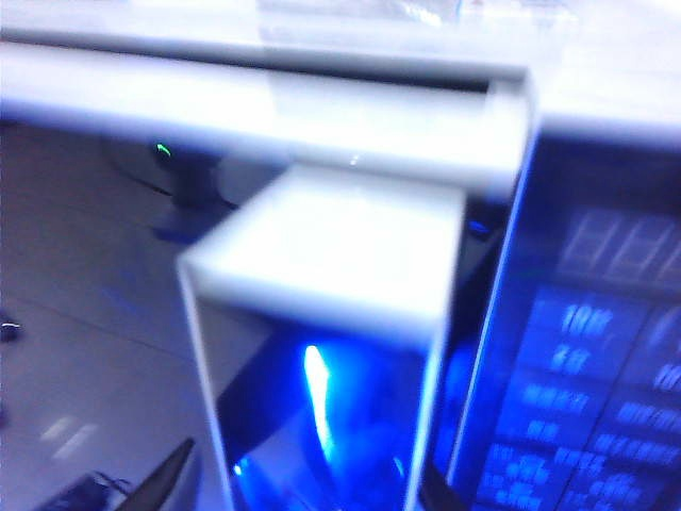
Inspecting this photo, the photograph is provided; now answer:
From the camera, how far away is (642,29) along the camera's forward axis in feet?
0.58

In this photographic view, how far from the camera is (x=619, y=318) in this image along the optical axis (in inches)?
5.05

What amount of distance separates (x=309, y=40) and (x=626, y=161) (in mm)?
98

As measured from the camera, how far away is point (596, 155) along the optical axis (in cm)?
10.6

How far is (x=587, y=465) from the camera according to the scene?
0.16 meters

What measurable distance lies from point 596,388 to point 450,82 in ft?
0.32

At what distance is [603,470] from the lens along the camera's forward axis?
0.16 metres

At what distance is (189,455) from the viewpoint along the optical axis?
0.09m

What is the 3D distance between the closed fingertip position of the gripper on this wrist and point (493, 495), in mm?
118

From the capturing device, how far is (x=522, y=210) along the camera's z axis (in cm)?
11.8

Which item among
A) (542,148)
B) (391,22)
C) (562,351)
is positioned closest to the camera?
(542,148)

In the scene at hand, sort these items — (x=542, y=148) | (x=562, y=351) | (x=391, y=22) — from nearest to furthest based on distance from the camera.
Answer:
(x=542, y=148), (x=562, y=351), (x=391, y=22)

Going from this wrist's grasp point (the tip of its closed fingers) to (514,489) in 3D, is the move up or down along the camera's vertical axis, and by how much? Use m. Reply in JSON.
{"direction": "down", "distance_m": 0.048}

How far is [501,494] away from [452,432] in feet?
0.11

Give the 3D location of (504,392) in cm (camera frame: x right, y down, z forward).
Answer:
(5.0, 4.3, 15.2)

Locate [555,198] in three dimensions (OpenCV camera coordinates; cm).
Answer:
(4.9, -1.3, 11.4)

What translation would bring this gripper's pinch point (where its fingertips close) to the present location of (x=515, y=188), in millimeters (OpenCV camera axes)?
(50, -53, 21)

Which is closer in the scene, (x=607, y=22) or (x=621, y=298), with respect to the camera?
(x=621, y=298)

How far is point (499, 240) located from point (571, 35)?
0.290 ft

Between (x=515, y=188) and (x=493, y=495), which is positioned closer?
(x=515, y=188)

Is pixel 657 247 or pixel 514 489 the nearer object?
pixel 657 247

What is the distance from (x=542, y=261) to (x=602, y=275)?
0.01 m

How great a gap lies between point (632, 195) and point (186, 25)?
0.489 feet

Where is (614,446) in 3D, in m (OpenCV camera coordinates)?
(0.085, 0.061, 0.154)

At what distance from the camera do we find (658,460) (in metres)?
0.15

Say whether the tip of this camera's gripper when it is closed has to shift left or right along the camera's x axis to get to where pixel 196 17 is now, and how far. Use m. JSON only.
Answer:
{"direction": "left", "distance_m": 0.047}

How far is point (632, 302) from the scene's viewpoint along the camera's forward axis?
0.410ft
